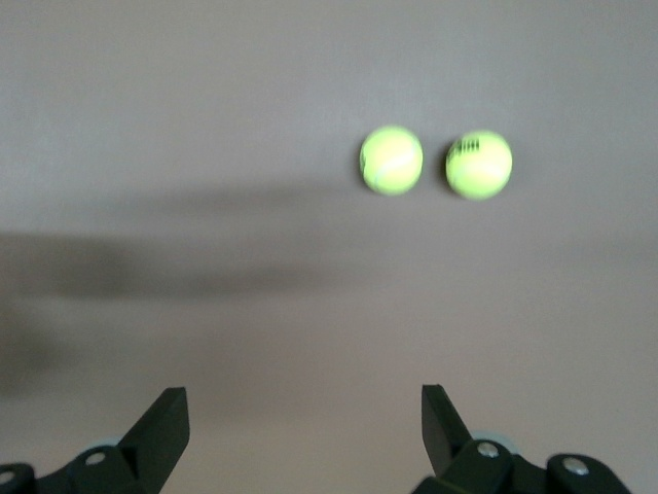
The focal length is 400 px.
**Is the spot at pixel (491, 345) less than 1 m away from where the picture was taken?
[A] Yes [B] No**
A

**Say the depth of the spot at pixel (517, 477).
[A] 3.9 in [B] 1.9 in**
A

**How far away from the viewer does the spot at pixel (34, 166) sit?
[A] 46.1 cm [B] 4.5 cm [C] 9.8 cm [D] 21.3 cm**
A

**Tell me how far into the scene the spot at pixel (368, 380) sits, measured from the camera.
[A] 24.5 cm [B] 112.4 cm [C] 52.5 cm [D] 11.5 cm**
C

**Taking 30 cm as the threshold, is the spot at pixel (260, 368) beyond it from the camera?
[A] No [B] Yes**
B

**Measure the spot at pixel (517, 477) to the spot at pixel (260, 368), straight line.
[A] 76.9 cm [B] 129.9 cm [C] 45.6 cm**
C

